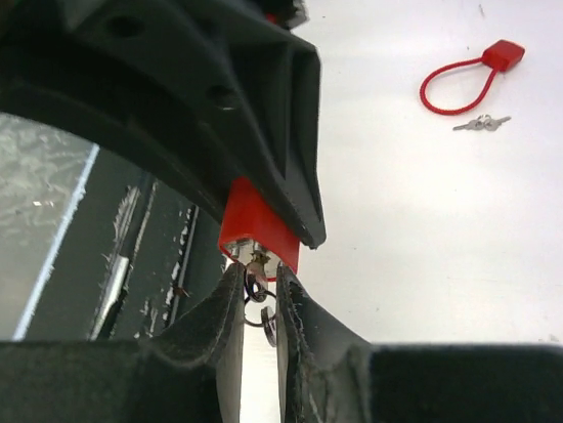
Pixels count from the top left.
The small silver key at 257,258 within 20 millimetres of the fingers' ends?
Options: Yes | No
Yes
